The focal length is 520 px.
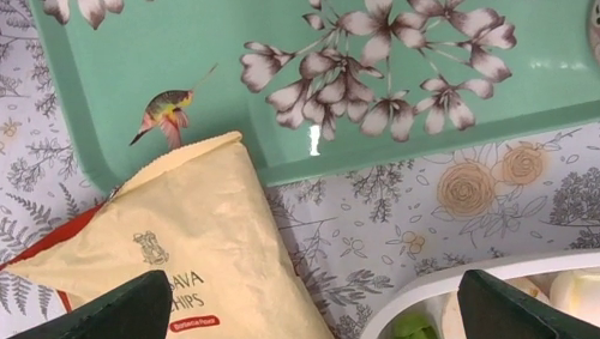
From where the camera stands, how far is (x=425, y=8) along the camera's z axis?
338mm

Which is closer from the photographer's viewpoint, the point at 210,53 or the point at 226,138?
the point at 226,138

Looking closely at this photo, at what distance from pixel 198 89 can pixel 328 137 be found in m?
0.094

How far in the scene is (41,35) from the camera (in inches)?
13.90

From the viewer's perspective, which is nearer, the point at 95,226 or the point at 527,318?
the point at 527,318

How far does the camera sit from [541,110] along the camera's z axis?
1.117 ft

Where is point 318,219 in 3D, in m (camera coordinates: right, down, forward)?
(0.014, 0.036, 0.370)

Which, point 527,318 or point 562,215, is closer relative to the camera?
point 527,318

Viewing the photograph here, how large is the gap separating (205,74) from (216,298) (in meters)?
0.151

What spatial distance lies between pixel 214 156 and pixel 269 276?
8.5cm

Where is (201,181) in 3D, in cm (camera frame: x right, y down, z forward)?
(-6.3, 0.8, 33.7)

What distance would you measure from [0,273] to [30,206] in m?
0.063

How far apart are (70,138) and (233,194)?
0.123m

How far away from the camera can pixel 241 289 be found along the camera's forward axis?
33.9cm

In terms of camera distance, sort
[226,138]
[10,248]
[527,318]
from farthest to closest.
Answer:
[10,248] > [226,138] > [527,318]

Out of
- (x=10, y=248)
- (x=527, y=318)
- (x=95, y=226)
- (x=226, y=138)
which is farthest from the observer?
(x=10, y=248)

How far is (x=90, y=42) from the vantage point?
0.365m

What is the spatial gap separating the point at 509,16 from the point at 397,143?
4.16 inches

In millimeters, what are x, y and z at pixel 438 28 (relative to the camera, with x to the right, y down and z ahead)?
(89, -90, 339)

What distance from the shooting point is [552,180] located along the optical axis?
0.350 m

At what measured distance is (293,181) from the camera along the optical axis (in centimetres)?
34.9

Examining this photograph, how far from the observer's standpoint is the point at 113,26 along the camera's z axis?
36.2 cm

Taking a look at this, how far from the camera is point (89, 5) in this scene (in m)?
0.361
